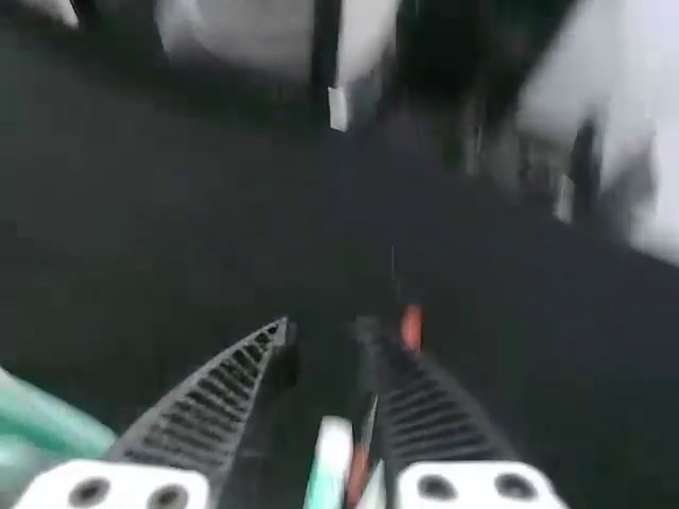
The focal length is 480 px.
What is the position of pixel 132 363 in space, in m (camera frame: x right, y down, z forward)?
(-0.131, 0.075, 0.316)

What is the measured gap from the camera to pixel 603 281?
1.300 feet

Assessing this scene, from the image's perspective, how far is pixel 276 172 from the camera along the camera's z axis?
417 millimetres

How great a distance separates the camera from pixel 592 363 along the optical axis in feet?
1.17

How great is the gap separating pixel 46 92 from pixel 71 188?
0.12 m

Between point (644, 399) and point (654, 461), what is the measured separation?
43mm

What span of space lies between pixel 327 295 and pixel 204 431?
0.27m

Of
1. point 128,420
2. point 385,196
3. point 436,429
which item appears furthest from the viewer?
point 385,196

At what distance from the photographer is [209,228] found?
0.38 m

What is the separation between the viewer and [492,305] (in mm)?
372

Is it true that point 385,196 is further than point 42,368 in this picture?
Yes

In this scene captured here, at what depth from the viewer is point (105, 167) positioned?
0.40 m

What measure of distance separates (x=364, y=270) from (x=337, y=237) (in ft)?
0.12

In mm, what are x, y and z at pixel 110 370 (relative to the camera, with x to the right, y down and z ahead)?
(-143, 79, 312)

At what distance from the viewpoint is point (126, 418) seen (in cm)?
30.0

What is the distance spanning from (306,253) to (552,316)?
0.643 ft

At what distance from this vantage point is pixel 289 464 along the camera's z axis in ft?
0.97

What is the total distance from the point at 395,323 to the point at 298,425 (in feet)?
0.33

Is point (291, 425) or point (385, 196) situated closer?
point (291, 425)

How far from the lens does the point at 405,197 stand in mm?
419

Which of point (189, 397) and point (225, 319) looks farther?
point (225, 319)

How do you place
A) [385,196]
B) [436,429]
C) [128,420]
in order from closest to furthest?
[436,429] → [128,420] → [385,196]

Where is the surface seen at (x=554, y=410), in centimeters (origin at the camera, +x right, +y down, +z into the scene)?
(15.3, 11.3, 33.5)
